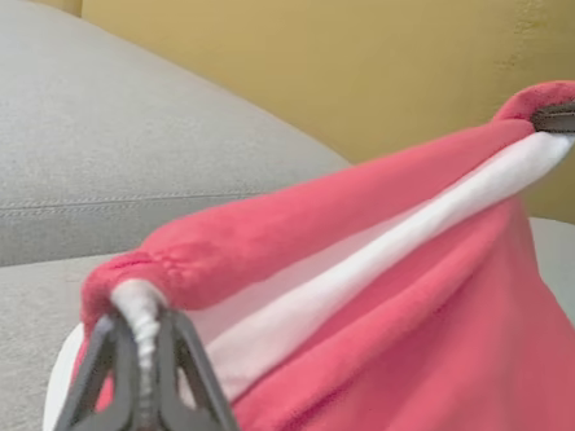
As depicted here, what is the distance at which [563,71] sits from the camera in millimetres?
750

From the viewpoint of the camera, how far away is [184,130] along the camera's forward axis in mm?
665

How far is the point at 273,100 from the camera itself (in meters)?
0.957

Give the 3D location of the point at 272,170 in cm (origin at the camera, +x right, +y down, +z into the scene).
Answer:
(-1.7, -4.5, 66.4)

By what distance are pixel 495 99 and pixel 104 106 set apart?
0.410m

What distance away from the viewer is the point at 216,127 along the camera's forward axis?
0.704 meters

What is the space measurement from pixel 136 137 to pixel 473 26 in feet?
1.226

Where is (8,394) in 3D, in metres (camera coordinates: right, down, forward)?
(-0.104, 0.068, 0.221)

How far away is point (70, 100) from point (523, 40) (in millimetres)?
465

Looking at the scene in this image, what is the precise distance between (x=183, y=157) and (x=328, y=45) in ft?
1.124

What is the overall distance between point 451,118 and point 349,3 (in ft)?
0.699

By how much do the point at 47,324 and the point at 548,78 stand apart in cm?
62.7

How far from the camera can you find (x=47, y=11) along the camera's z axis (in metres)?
1.303

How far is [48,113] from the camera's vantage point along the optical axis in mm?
607

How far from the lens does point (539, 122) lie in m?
0.324

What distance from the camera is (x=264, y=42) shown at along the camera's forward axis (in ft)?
3.196

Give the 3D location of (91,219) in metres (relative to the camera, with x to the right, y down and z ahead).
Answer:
(-0.163, 0.002, 0.516)

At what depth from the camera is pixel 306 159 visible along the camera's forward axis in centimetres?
71.7
